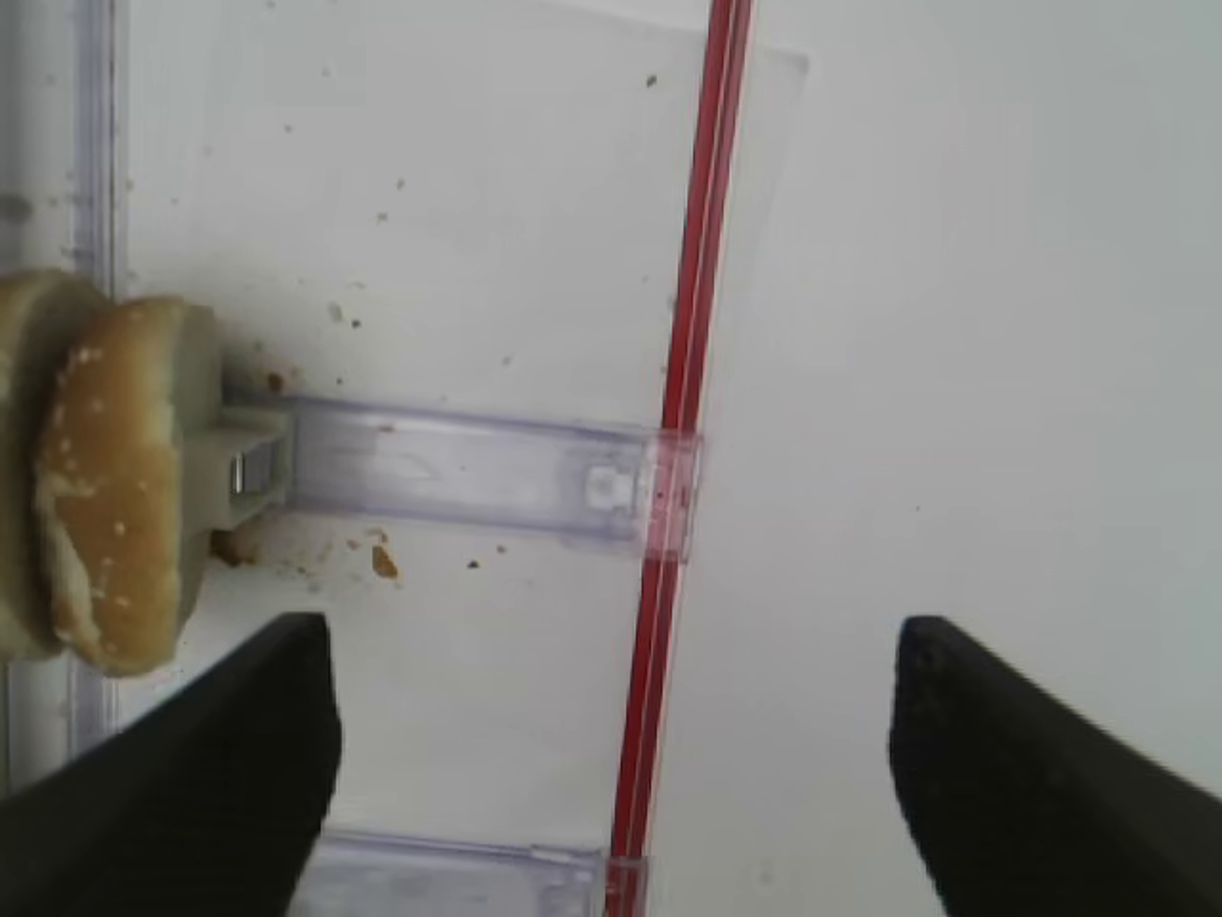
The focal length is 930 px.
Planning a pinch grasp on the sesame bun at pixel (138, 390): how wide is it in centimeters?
Just about 2.9 centimetres.
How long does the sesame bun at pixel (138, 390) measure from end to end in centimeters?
7.8 centimetres.
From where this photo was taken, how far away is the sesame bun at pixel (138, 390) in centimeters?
Looks like 18.5 centimetres.
